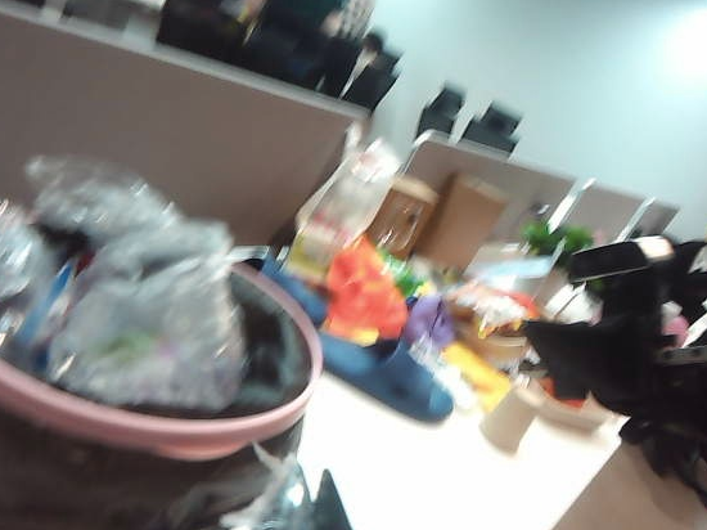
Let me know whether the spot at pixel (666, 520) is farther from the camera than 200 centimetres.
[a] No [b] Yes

b

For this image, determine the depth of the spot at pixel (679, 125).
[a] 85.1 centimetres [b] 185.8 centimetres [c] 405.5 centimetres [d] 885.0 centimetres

c

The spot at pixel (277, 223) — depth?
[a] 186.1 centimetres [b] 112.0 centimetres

b

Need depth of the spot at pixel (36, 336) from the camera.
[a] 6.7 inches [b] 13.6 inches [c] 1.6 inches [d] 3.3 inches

b

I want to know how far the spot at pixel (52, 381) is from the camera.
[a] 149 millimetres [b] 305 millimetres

b

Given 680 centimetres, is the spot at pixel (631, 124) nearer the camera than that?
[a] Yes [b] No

a

